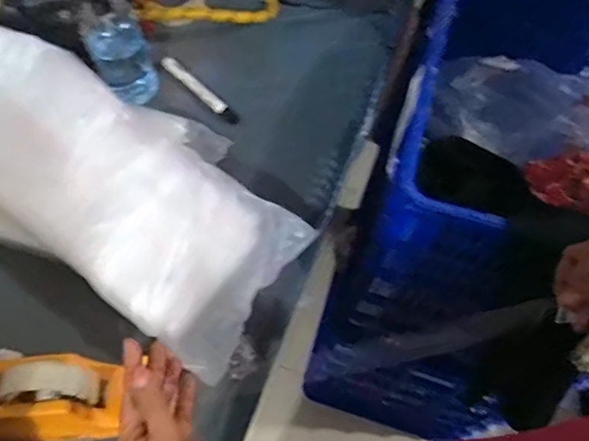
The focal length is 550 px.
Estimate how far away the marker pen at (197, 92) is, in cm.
79.6
